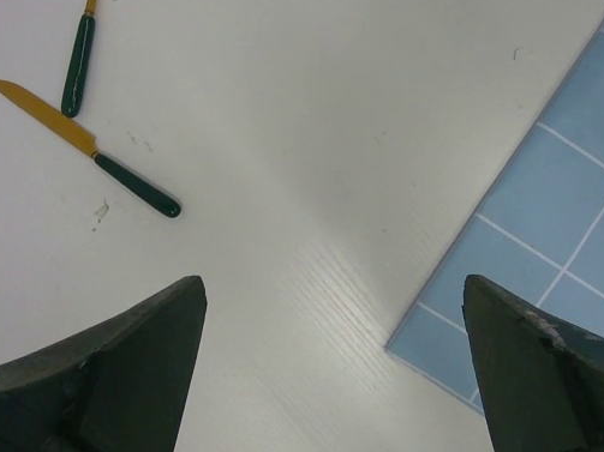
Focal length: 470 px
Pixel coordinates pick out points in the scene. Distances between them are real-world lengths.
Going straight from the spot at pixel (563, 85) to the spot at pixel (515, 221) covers 10.9 centimeters.
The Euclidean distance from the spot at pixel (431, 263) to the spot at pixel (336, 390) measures 13.0 centimeters.
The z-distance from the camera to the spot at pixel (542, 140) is 34.2 centimeters.
